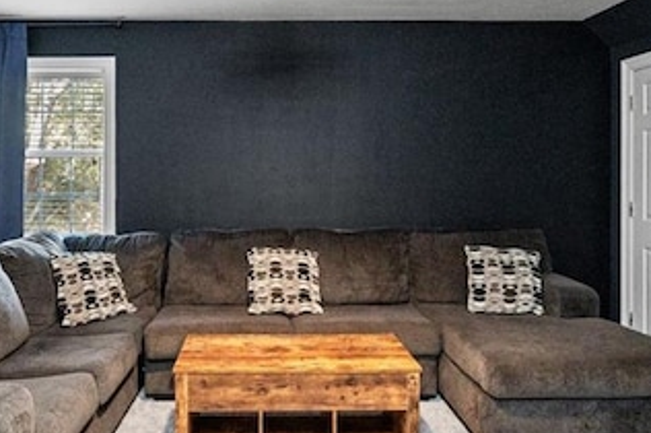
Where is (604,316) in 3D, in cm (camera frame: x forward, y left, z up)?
(543, -194, -68)

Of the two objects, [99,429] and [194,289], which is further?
[194,289]

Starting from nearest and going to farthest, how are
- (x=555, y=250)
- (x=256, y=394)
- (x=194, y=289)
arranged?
(x=256, y=394) < (x=194, y=289) < (x=555, y=250)

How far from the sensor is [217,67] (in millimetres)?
5028

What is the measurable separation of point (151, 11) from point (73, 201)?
1488 mm

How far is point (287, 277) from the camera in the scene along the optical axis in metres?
4.41

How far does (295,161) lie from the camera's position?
515 centimetres

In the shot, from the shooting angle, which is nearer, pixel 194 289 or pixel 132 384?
pixel 132 384

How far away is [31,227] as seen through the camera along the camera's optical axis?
5084 millimetres

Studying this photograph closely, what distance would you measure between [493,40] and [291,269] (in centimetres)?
224

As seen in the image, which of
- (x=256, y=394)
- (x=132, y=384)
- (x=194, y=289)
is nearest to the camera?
(x=256, y=394)

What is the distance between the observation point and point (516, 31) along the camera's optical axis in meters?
5.24

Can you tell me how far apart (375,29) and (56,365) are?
3211 mm

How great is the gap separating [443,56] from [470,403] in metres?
2.57

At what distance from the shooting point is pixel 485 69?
5233mm

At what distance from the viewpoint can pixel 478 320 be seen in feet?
13.8

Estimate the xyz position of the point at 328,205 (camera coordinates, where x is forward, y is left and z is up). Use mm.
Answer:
(5204, -10, 89)

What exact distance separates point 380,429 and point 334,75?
260 cm

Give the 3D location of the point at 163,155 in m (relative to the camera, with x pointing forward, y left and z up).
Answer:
(5.06, 1.15, 0.43)

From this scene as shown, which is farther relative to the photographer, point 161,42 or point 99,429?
point 161,42

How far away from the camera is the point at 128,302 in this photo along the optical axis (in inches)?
169

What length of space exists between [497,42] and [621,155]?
1140 millimetres

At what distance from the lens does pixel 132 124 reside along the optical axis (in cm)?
502
